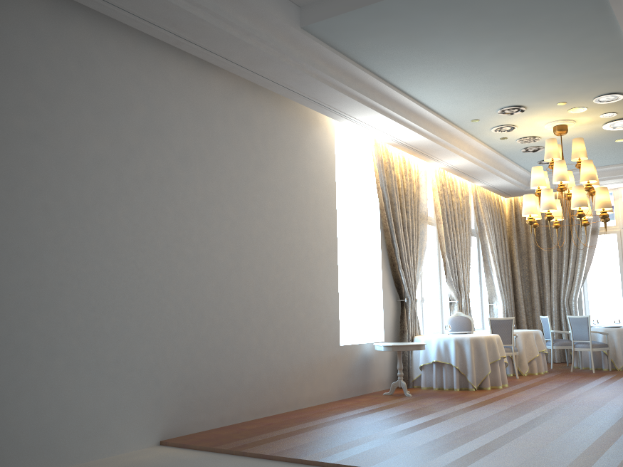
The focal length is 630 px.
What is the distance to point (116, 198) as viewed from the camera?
6.16 metres

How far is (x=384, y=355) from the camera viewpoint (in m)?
10.3

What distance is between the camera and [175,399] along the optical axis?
6.55 meters

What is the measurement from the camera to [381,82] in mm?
8405

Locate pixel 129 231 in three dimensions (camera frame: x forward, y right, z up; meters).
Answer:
(6.25, -1.79, 0.02)

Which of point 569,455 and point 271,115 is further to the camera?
point 271,115

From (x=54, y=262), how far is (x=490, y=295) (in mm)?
11243

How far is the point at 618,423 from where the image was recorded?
667 centimetres

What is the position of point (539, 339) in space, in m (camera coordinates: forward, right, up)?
(12.36, 4.47, -2.09)

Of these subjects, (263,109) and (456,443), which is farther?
(263,109)

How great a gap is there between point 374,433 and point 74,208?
12.1 ft

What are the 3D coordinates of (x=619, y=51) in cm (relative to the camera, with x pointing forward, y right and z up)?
(763, 377, 222)

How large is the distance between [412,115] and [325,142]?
1426mm

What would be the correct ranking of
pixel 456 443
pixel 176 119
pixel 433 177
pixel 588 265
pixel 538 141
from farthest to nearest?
pixel 588 265 > pixel 433 177 > pixel 538 141 > pixel 176 119 > pixel 456 443

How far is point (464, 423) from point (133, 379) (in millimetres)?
3535

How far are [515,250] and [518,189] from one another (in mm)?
1714

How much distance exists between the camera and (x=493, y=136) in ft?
36.8

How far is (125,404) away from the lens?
6035 millimetres

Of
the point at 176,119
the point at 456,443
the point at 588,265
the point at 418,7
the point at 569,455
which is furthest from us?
the point at 588,265

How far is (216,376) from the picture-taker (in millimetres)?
7071

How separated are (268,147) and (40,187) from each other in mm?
3364

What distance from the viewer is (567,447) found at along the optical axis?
5580mm

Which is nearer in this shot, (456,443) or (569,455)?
(569,455)
